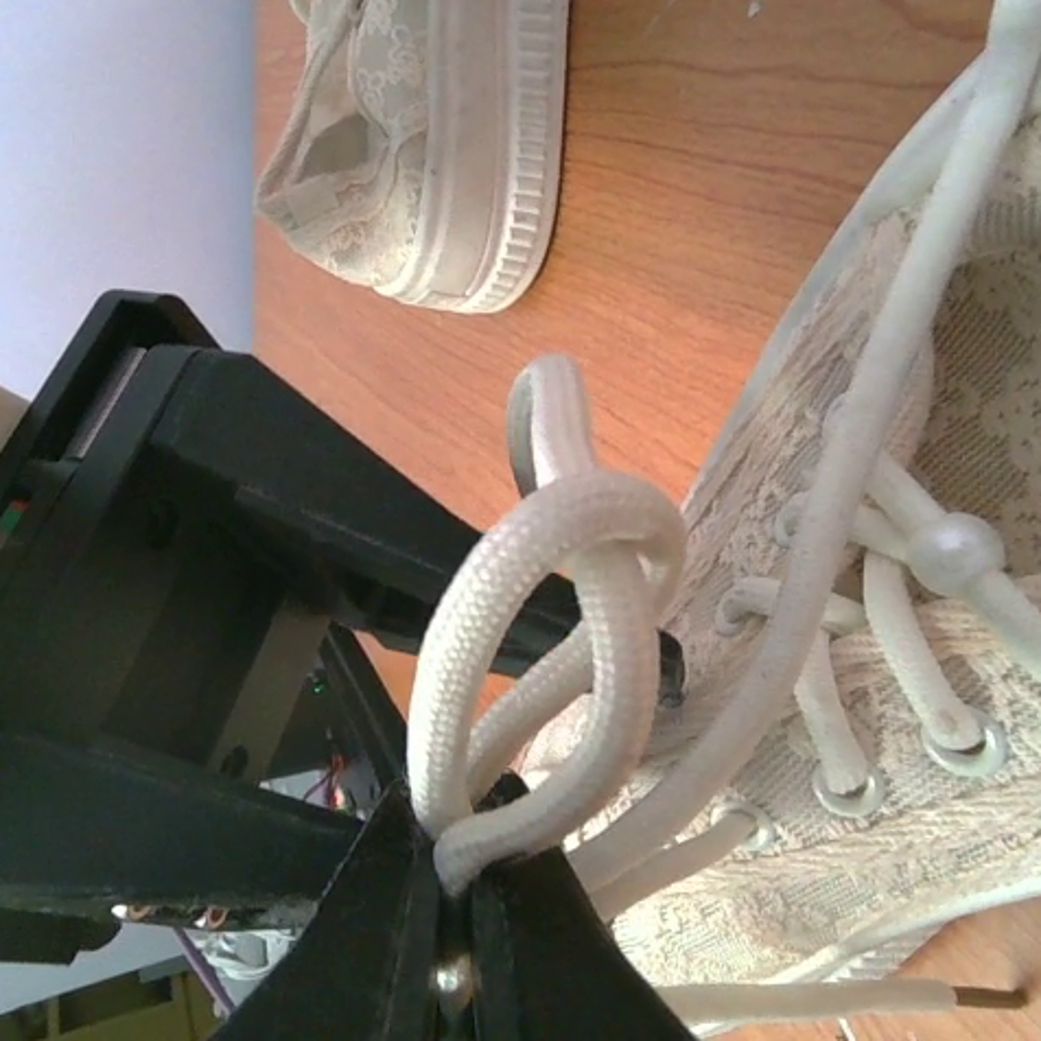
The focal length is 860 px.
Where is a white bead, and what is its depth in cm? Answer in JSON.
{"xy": [952, 550], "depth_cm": 9.8}
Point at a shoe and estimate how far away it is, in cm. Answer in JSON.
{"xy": [412, 176], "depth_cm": 25.8}
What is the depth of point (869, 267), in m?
0.116
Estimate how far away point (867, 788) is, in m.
0.111
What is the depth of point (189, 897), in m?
0.098
